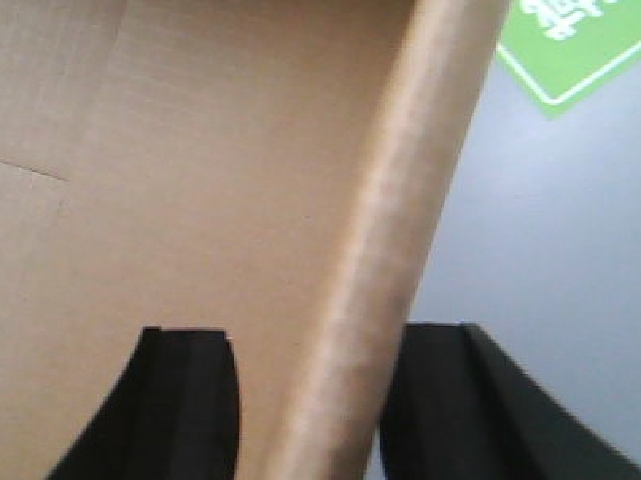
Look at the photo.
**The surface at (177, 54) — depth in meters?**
Estimated at 0.317 m.

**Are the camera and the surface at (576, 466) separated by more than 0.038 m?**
yep

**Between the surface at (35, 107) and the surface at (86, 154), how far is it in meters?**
0.032 m or so.

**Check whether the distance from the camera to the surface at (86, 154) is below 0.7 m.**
yep

